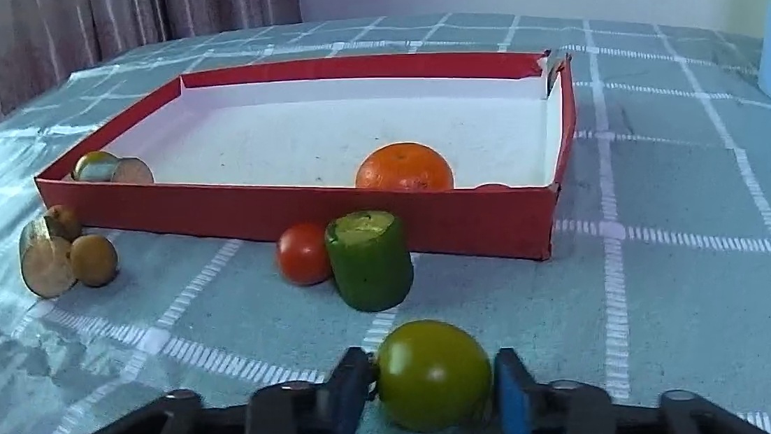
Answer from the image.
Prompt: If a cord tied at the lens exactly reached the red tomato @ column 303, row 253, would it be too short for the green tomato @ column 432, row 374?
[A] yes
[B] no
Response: [B] no

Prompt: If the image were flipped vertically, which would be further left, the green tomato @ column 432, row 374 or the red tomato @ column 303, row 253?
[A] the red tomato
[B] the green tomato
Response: [A] the red tomato

